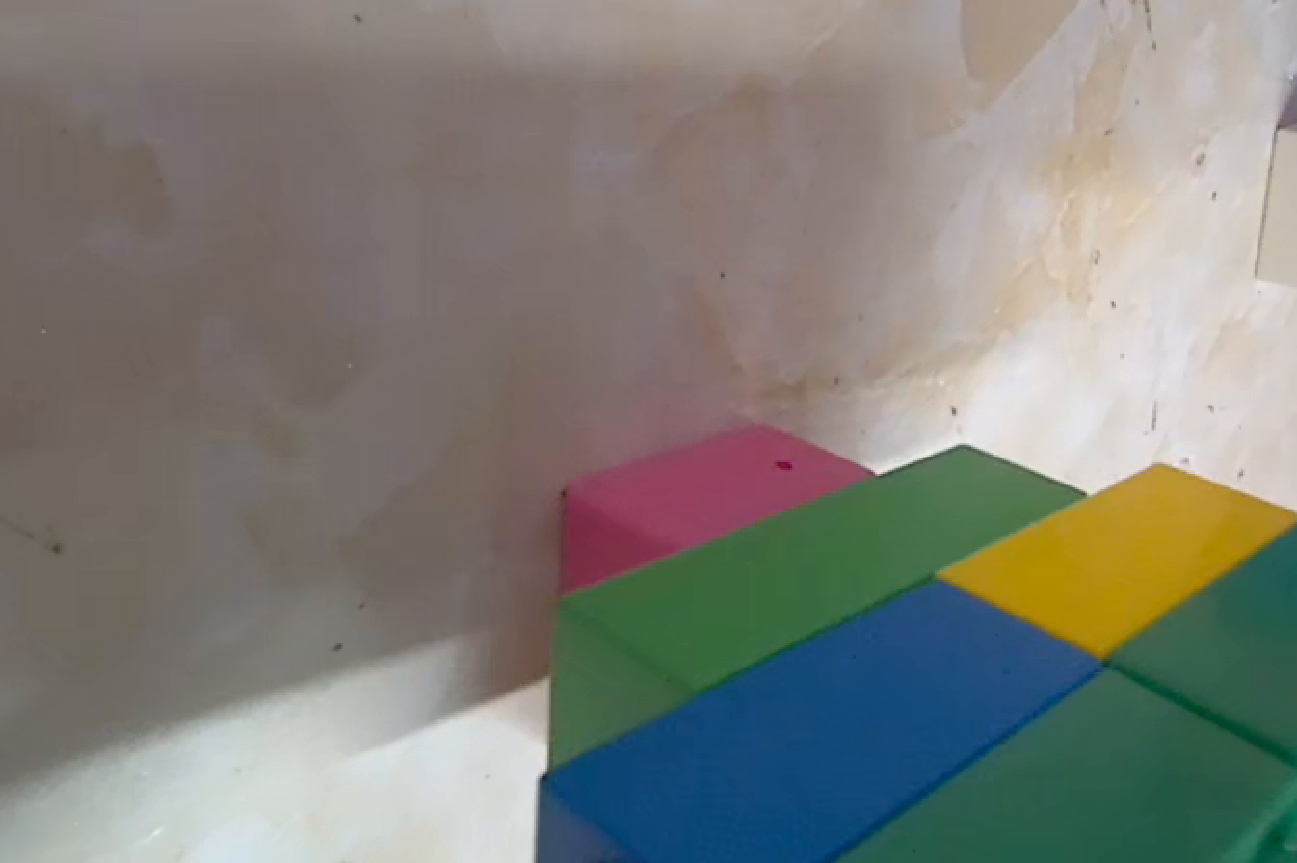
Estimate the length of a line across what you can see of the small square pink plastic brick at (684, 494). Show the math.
Physical size ≈ 3.2 cm
Endpoints: (562, 540), (813, 447)
Apparent size = sqrt((813 - 562)^2 + (540 - 447)^2) = 268 px
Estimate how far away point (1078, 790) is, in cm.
9.4
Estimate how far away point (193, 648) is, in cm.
11.0
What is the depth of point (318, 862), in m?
0.125
